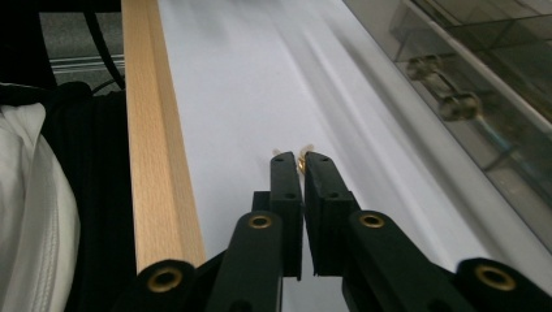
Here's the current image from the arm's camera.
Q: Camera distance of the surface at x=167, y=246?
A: ~13 centimeters
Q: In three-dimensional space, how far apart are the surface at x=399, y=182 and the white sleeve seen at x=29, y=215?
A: ~23 centimeters
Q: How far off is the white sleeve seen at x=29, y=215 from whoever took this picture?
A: ~19 centimeters
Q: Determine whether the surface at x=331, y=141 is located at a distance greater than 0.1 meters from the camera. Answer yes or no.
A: Yes
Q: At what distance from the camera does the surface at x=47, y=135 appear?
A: ~24 centimeters
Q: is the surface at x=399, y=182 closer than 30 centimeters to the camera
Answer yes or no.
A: Yes
